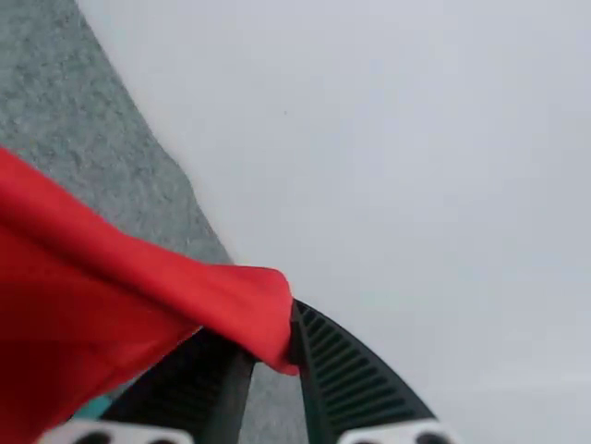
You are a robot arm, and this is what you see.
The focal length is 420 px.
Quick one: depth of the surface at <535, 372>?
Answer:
51 cm
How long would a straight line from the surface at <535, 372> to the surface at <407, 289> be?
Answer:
20 cm
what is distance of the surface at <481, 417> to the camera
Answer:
53 cm
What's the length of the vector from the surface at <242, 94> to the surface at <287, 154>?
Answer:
7 cm
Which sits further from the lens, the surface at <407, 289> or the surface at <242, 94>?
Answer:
the surface at <407, 289>
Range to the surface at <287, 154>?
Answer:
42 cm
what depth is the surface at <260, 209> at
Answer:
46 cm
